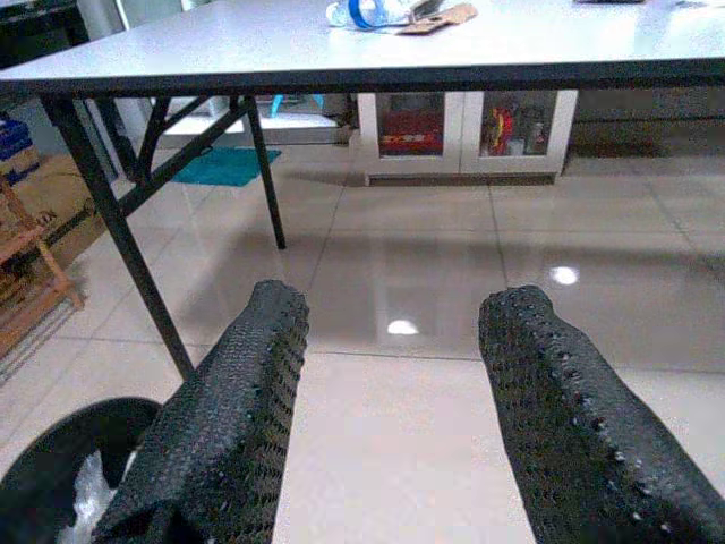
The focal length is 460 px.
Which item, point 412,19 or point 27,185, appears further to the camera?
point 27,185

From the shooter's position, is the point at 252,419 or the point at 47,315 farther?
the point at 47,315

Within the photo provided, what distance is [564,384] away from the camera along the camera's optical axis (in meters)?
0.066

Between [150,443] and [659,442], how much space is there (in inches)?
2.58

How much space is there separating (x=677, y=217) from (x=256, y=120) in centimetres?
125.5

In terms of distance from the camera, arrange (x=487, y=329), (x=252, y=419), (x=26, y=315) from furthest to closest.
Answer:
(x=26, y=315) > (x=487, y=329) > (x=252, y=419)

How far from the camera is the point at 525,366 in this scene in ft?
0.263

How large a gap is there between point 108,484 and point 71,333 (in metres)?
0.616

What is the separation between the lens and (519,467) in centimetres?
8.4

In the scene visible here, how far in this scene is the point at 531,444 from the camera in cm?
7.7

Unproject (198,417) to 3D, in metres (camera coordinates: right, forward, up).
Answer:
(-0.022, 0.060, -0.020)

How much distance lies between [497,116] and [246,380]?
1.573m

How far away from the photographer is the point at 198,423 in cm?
5.9

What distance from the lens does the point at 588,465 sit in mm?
60

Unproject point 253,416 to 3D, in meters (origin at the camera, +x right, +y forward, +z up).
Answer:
(-0.015, 0.062, -0.020)

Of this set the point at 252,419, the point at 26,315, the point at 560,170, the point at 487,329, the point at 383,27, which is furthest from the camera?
the point at 560,170

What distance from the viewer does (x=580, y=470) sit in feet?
0.204

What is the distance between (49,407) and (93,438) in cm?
40.9

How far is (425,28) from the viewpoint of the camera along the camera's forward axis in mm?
606

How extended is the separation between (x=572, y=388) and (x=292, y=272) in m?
1.270

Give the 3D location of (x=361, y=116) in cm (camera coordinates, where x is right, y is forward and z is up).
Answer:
(-0.3, 152.4, 49.9)

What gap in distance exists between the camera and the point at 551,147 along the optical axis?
1.496m

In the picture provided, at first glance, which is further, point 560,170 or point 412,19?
point 560,170
